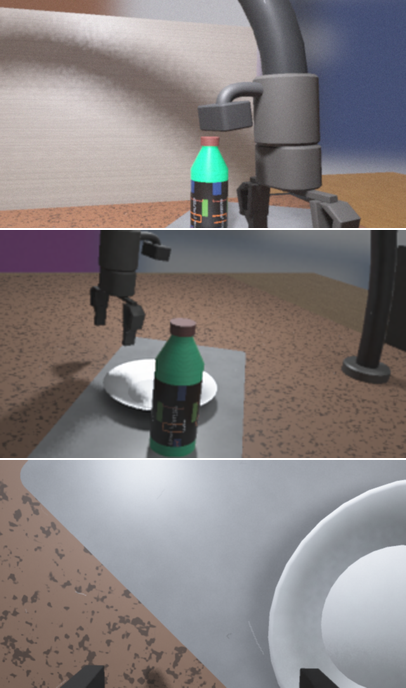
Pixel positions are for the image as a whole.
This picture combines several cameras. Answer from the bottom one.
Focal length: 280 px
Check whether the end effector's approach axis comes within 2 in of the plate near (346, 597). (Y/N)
N

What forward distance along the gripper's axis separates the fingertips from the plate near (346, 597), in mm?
Measured along the approach axis, the fingertips are short of the plate near (346, 597) by 54 mm.

